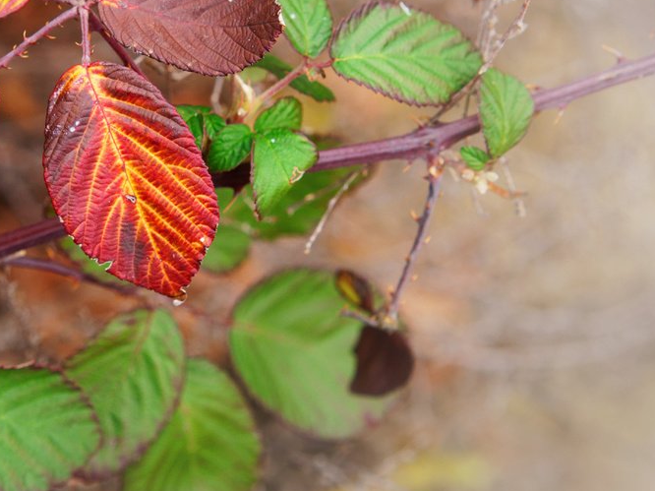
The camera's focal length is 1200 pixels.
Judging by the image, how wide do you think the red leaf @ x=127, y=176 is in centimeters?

3.3 cm.

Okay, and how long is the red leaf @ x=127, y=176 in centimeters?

5.4 cm.

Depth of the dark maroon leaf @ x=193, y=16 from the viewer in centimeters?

26.3 cm.

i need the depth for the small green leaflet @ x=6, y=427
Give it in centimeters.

28.8 cm.

